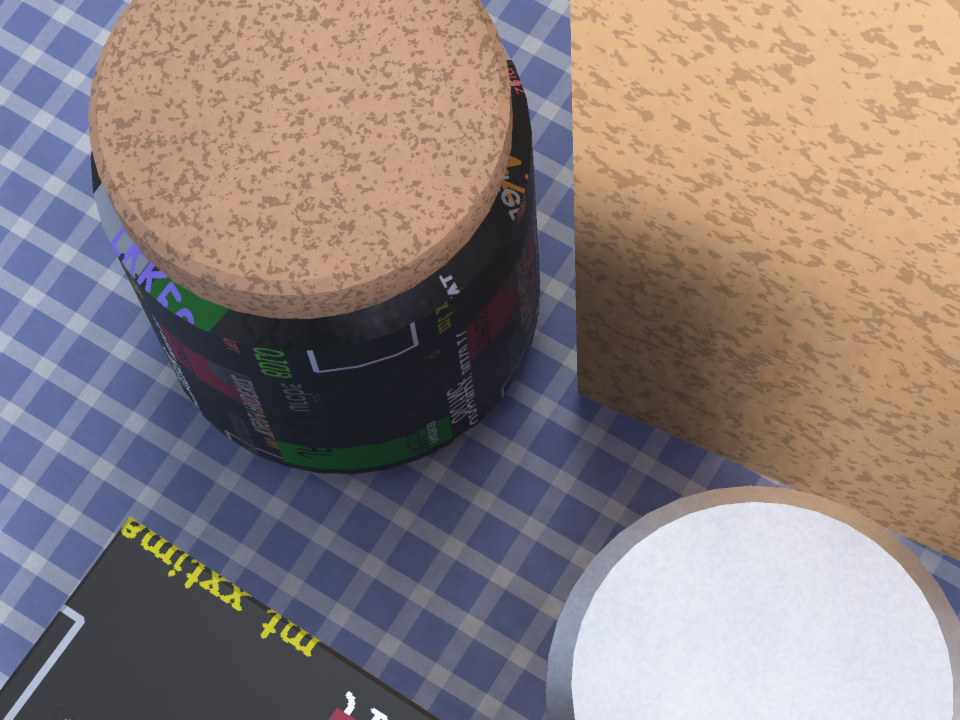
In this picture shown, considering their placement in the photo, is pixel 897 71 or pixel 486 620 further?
pixel 486 620

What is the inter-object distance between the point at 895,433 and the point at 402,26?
12.1 cm

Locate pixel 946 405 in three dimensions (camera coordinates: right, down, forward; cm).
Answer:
(8.4, 0.8, 39.6)

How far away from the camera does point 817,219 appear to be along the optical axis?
13.93 inches

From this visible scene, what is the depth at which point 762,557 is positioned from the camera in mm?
341

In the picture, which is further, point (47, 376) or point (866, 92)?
point (47, 376)

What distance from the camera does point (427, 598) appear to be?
0.468 meters

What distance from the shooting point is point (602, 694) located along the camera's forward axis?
1.098 feet

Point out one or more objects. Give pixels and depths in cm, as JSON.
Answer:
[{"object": "jar", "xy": [323, 216], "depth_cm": 39.3}]

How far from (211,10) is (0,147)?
0.121 metres

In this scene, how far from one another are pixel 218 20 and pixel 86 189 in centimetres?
11.0

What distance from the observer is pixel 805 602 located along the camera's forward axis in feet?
1.111

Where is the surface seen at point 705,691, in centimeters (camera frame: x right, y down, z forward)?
(3.4, 5.1, 33.4)

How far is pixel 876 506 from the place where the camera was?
0.459 metres

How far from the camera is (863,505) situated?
46.2 centimetres

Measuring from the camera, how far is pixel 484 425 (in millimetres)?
481

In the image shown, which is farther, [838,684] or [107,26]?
[107,26]
